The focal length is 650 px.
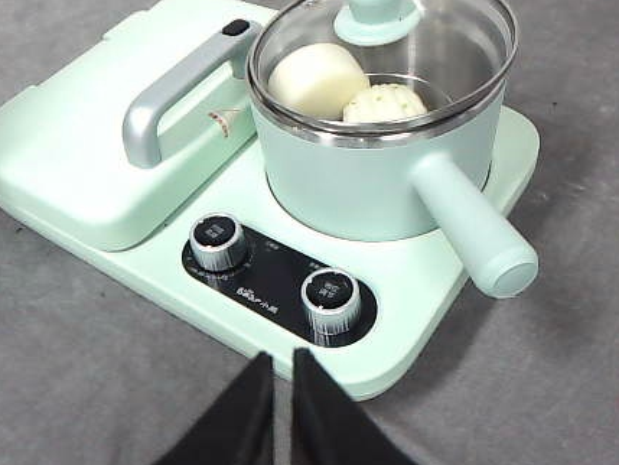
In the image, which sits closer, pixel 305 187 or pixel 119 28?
pixel 305 187

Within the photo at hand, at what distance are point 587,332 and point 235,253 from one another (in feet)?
0.733

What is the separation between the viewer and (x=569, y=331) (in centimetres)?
41.7

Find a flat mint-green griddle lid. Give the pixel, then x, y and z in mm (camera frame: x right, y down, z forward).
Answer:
[97, 153], at (-144, -53, 435)

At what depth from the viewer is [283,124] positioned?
361 millimetres

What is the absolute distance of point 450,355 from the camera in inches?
16.24

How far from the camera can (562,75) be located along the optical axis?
1.904 feet

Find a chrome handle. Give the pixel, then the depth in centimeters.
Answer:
(175, 94), 41.7 centimeters

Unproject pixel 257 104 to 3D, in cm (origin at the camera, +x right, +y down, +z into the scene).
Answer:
(-3.0, -7.4, 37.3)

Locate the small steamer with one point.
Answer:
[377, 168]

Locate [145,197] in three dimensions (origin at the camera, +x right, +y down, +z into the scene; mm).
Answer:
(-105, -23, 412)

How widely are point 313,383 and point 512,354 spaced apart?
332mm

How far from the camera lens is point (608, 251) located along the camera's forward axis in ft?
1.487

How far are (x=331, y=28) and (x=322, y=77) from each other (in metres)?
0.045

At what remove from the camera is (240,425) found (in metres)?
0.092

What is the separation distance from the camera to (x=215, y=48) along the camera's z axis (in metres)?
0.443

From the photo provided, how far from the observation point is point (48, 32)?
2.371ft

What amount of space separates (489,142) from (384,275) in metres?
0.102

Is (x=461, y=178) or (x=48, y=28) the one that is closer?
(x=461, y=178)

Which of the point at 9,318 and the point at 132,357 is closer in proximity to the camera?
the point at 132,357
